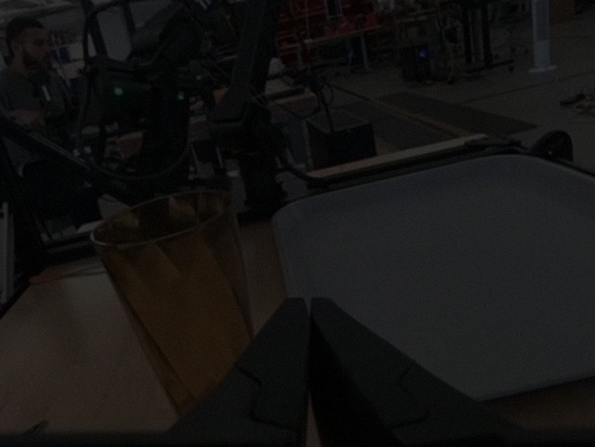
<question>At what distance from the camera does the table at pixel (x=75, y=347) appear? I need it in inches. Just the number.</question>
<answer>20.1</answer>
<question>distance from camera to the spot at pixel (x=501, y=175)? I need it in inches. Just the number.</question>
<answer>28.2</answer>
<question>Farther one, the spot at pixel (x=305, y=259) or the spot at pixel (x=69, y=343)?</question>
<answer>spot at pixel (x=305, y=259)</answer>
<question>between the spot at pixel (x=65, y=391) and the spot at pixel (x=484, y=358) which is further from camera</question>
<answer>spot at pixel (x=65, y=391)</answer>
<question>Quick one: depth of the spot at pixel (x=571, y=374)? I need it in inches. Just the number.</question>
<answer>12.6</answer>
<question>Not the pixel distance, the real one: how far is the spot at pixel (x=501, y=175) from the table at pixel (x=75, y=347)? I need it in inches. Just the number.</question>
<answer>22.5</answer>
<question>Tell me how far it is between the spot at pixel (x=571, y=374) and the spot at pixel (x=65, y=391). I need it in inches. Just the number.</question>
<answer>15.4</answer>
